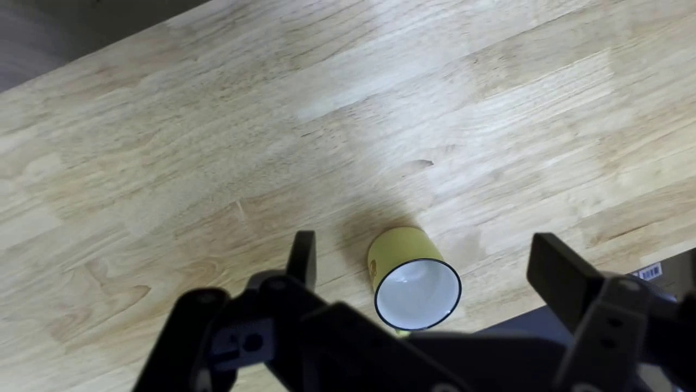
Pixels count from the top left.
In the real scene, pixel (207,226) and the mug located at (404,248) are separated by 22.7 cm, point to point.
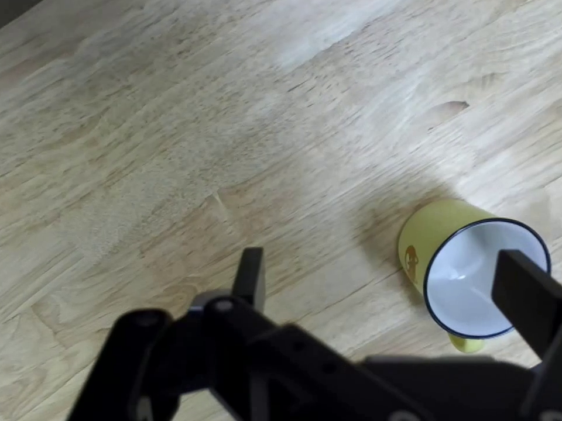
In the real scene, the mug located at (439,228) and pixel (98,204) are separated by 27.8 cm, point to point.
